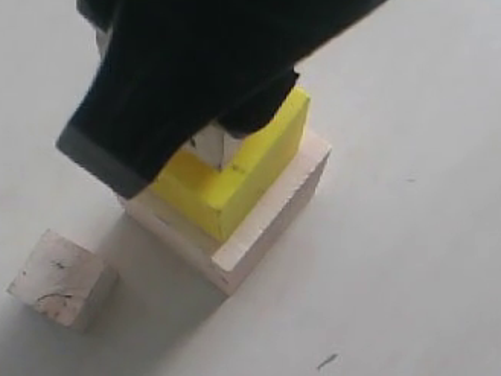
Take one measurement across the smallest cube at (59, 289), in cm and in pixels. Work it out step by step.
Real size ~ 3.9 cm
Edges: (44, 314), (85, 249)
Apparent size = sqrt((85 - 44)**2 + (314 - 249)**2) = 77 px
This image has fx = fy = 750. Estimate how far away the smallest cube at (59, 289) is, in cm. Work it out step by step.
Depth = focal length * real size / apparent size = 750 * 3.9 / 77 = 38.0 cm
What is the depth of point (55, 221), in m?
0.433
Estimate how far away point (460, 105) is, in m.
0.439
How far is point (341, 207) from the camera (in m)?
0.430
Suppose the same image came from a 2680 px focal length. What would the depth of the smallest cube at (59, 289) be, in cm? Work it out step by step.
Depth = focal length * real size / apparent size = 2680 * 3.9 / 77 = 135.7 cm
